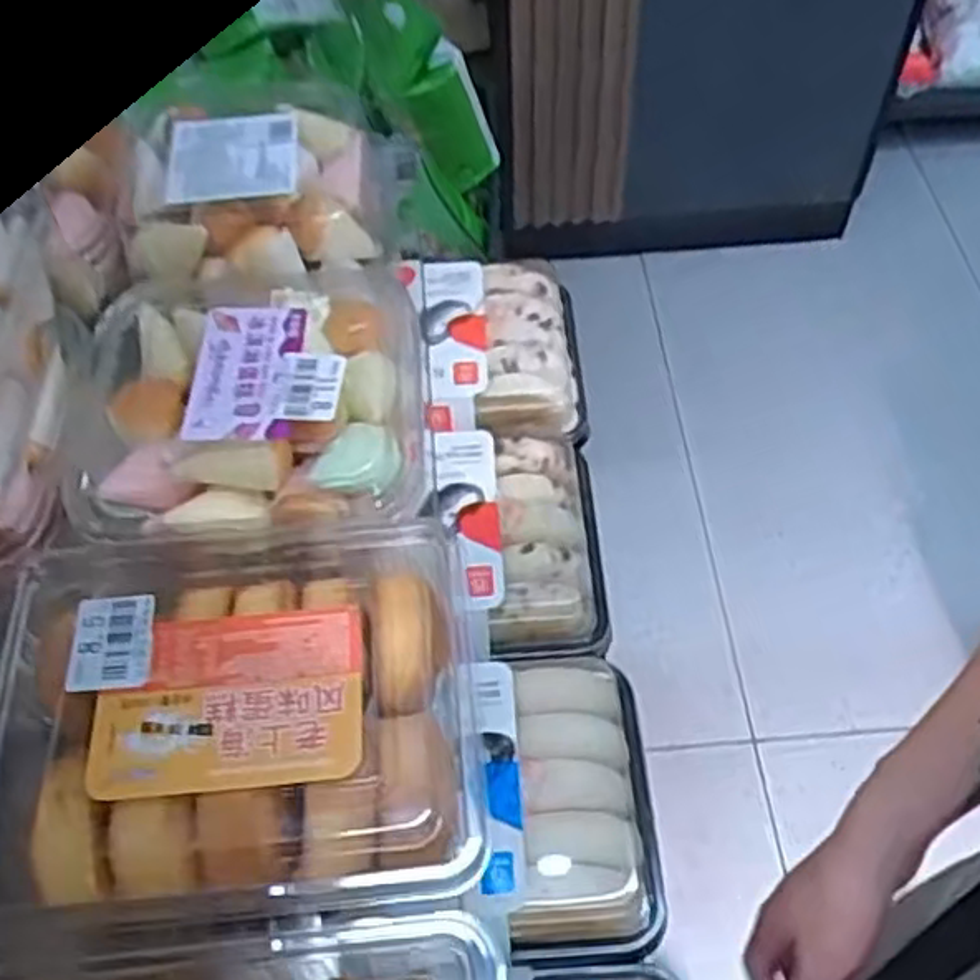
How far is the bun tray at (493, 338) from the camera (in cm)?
68.6
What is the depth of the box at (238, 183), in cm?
53.0
